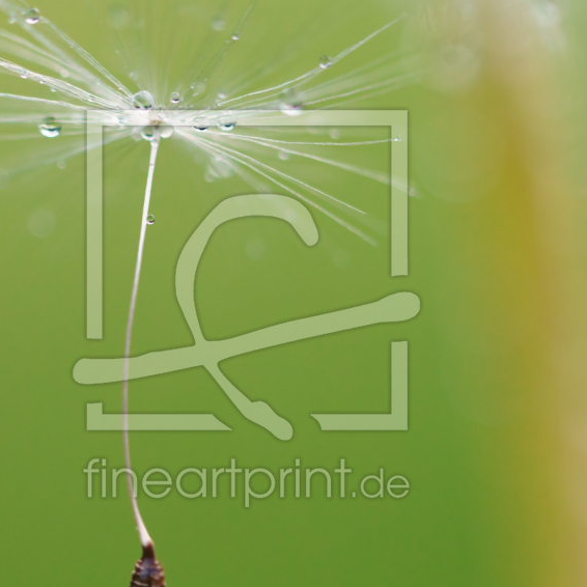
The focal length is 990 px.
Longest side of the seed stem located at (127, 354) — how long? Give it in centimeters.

1.2 cm

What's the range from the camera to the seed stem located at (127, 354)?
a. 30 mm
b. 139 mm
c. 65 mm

a.

